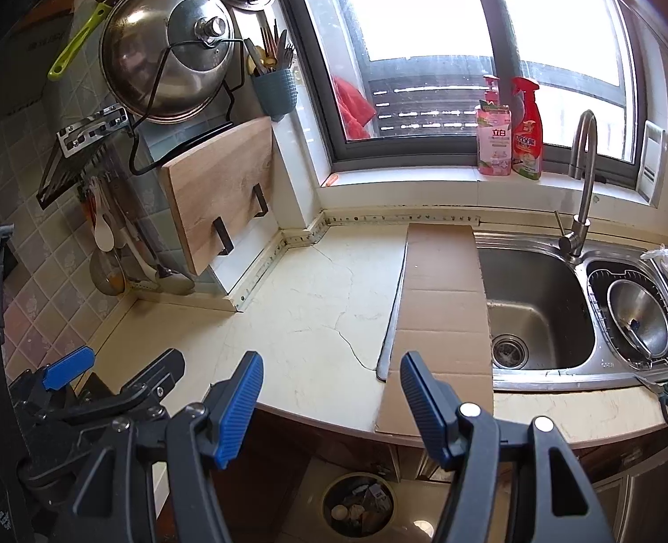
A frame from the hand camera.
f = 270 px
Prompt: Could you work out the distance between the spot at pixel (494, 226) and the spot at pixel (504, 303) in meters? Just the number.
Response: 0.213

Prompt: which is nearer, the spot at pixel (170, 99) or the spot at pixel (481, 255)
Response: spot at pixel (170, 99)

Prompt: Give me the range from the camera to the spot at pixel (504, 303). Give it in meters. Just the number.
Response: 0.640

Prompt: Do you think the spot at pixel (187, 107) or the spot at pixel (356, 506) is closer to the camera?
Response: spot at pixel (187, 107)

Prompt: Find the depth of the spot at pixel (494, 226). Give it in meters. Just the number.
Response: 0.614

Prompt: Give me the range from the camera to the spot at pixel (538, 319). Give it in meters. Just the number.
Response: 0.574

